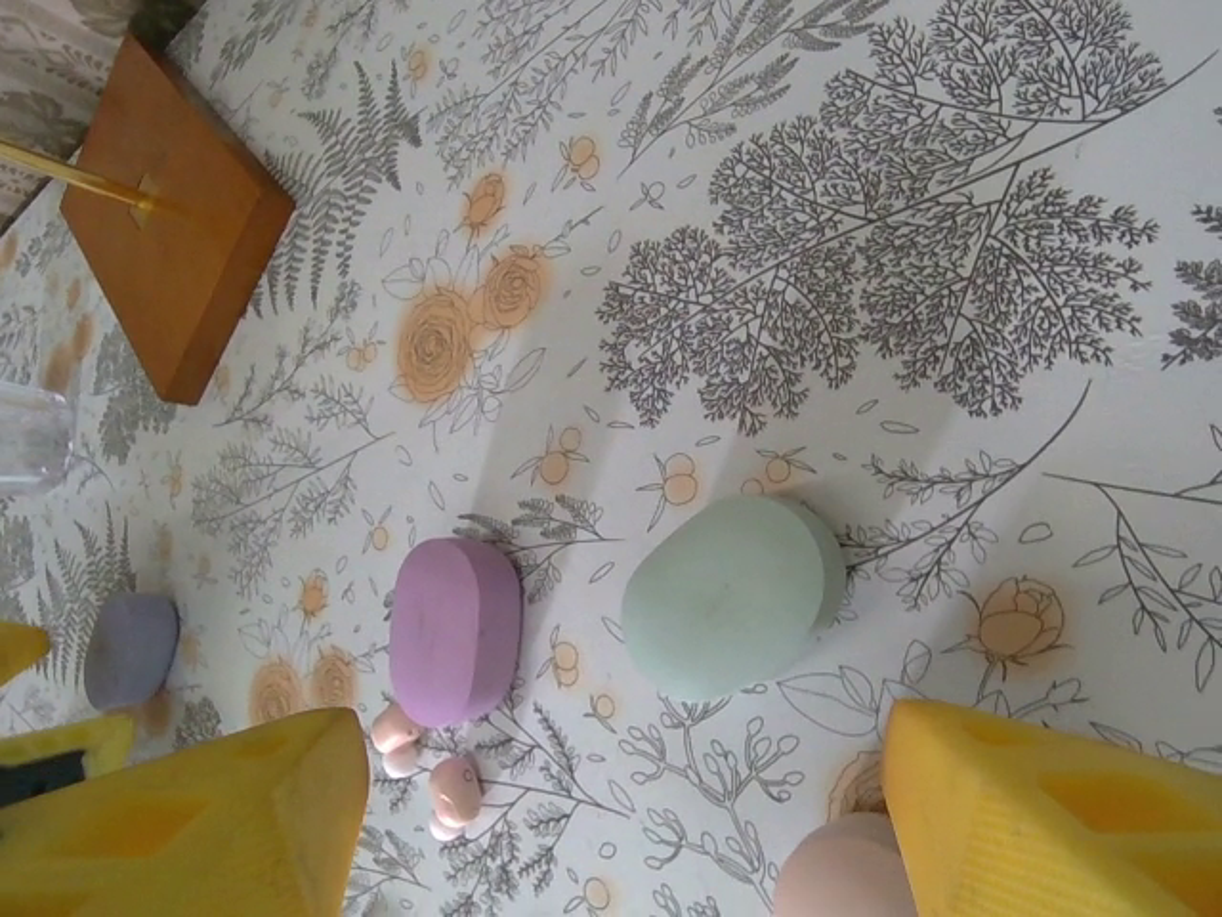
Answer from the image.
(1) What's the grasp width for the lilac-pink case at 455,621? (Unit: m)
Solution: 0.043
